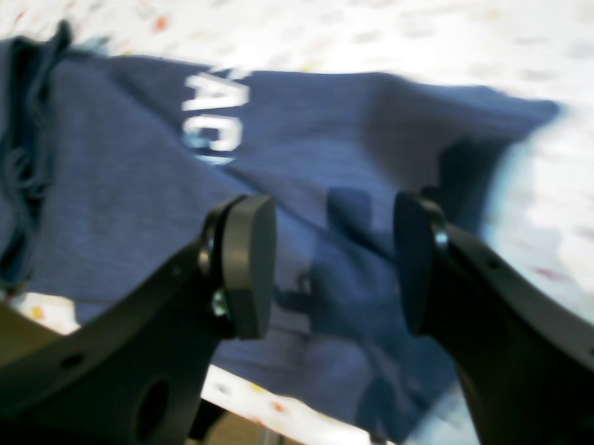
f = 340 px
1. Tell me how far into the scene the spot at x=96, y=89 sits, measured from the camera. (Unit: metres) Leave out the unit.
0.251
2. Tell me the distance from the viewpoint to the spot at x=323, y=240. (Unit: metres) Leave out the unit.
0.206
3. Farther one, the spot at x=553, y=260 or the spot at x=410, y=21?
spot at x=410, y=21
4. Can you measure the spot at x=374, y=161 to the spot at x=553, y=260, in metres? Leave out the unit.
0.115
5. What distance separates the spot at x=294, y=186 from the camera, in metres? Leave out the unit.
0.209
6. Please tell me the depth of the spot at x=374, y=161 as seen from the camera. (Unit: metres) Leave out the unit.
0.202
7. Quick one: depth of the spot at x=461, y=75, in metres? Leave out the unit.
0.192
